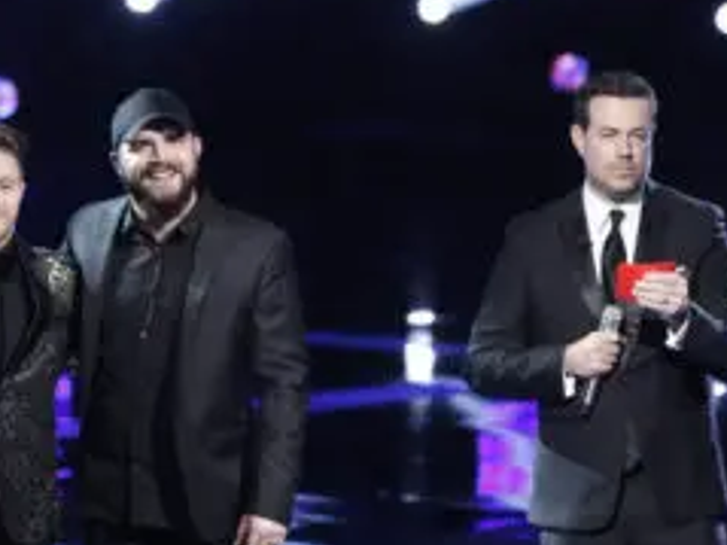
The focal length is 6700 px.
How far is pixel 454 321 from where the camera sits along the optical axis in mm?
49920

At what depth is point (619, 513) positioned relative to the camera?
15.5 metres

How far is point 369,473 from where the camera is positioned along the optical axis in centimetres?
3291

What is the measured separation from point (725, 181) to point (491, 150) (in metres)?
11.4

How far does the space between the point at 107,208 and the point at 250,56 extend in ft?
177

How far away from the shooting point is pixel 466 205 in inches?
2750

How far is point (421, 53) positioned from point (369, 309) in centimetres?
1777

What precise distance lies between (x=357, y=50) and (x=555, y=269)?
5344cm

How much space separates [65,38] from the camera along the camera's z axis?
6932 cm

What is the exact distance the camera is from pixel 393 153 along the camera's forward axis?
76838 mm

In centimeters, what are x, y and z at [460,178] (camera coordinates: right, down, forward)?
(107, -104, 7404)

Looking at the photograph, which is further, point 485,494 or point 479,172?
point 479,172

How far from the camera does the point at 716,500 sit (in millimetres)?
15711

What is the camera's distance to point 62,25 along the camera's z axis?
6863 cm

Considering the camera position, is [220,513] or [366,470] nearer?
[220,513]

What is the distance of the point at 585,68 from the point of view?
72100 mm

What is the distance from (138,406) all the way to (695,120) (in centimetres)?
5313

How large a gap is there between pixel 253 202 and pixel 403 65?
13.6 ft

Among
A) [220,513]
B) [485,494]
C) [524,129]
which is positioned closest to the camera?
[220,513]

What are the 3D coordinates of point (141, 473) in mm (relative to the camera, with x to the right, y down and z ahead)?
(-492, 445, 14845)

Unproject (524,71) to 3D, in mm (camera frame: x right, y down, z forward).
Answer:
(1710, -2131, 71266)

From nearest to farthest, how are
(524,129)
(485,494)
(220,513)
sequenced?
(220,513)
(485,494)
(524,129)
